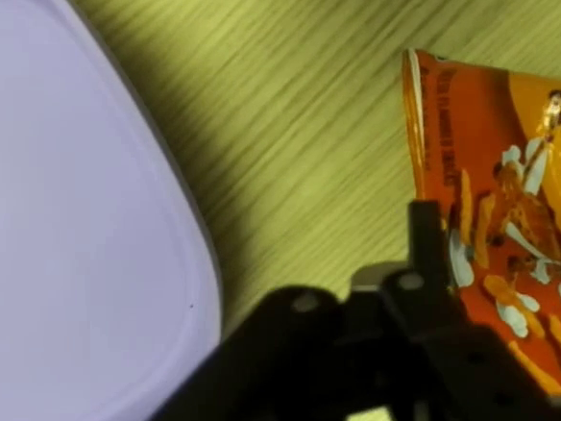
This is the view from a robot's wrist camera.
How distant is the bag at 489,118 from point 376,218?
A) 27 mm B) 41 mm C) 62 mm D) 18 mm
C)
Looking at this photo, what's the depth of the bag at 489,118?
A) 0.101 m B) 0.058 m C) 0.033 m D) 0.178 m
D)
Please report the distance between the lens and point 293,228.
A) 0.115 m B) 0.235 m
B)
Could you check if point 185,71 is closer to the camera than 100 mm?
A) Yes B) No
B)
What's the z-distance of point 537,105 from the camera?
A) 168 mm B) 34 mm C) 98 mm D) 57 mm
A)
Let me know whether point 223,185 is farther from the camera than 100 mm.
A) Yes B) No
A)
